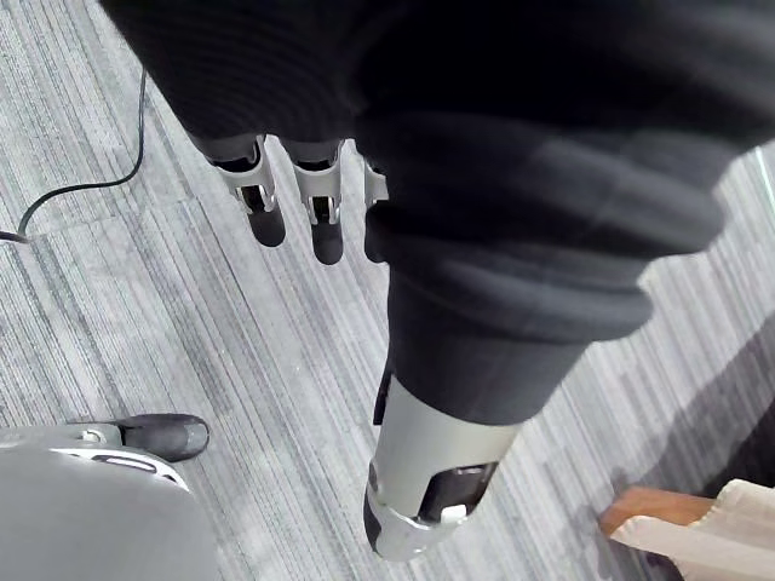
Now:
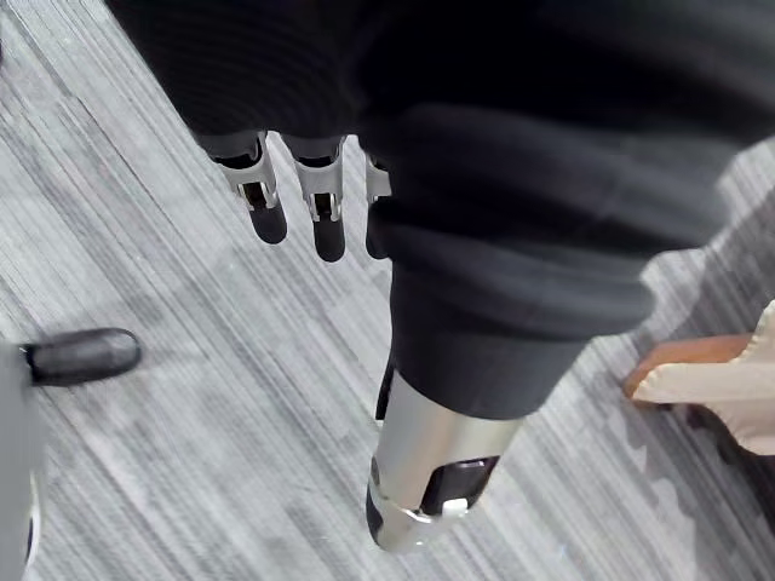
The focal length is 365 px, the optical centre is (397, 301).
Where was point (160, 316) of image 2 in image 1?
[231, 407]
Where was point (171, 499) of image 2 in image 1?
out of view
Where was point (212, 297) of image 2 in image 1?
[280, 395]
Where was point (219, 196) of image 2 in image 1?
[303, 305]
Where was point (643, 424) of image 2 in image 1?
[612, 557]
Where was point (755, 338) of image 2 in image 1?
[714, 508]
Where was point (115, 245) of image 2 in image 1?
[207, 335]
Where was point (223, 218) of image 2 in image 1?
[303, 325]
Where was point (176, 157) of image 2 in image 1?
[274, 266]
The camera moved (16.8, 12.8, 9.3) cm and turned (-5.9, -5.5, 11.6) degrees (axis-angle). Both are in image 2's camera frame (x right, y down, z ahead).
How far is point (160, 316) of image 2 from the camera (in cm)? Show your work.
Same point in image 1: (231, 407)
Lens distortion: small
Corrected for the turn = (231, 407) rotated by (5.9, 5.5, -11.6) degrees = (294, 390)
Shift in x = 294 − 160 = 134 px
Pixels from centre = 294 − 397 = -103 px
Depth = (focal length × move right − pixels from centre × move ahead) / shift = (365 × 16.8 − (-103) × 9.3) / 134 = (6132 − (-957.9)) / 134 = 7089.9 / 134 = 52.9 cm
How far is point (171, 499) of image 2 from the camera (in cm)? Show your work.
Same point in image 1: out of view, so can't triangulate
Depth by eye ≈ 50.3 cm
